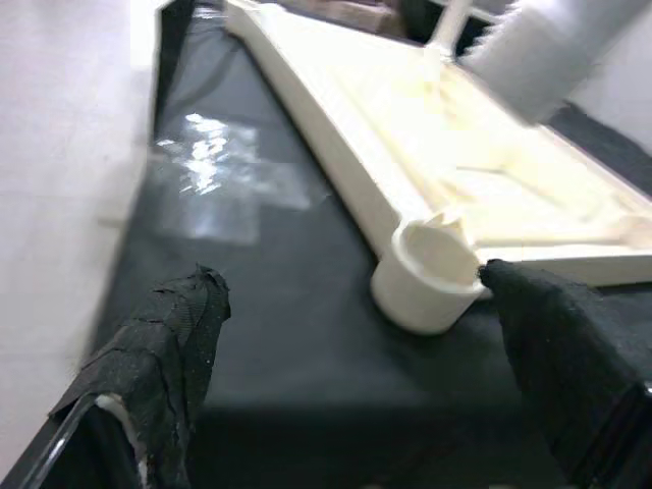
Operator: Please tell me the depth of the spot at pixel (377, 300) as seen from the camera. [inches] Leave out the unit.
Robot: 8.7
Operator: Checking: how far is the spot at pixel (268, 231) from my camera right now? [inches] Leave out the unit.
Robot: 9.5
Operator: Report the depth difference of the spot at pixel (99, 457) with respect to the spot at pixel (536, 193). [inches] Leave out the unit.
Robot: -13.2
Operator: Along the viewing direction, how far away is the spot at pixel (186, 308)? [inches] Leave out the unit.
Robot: 3.1
